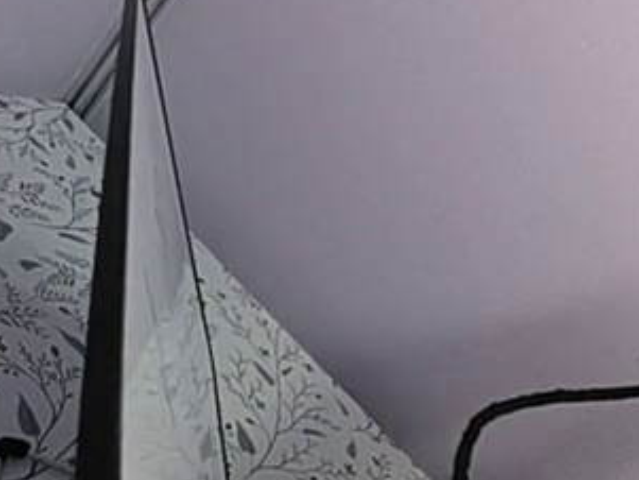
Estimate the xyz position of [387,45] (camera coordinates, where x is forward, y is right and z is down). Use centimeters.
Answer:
(75.7, 7.6, -20.7)

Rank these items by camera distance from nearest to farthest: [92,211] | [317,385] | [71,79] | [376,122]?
1. [92,211]
2. [317,385]
3. [376,122]
4. [71,79]

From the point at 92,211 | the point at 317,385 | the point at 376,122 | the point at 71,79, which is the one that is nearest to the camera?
the point at 92,211

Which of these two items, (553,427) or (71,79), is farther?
(71,79)

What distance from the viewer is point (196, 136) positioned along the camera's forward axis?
2.739ft

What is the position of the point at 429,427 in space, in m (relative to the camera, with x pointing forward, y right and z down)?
(0.769, 0.123, 0.203)

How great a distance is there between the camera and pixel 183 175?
84.5cm

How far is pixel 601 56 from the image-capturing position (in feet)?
2.256

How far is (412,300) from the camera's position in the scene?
30.24 inches

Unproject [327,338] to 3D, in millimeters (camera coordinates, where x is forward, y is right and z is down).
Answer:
(801, 10, 109)

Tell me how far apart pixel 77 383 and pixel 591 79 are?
0.561 m

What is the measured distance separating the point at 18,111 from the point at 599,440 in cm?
70.8

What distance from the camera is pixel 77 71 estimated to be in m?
0.834

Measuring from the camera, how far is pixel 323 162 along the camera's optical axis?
788 millimetres

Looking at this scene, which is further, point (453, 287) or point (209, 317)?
point (453, 287)

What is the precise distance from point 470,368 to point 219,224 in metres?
0.327

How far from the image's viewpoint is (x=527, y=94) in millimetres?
716

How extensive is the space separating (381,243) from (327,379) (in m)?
0.155

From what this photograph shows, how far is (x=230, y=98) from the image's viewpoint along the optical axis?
32.23 inches

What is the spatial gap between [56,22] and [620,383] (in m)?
0.714

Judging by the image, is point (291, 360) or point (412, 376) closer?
point (291, 360)

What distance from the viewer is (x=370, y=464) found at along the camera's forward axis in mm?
656

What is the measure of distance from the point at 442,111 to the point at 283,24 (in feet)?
0.675
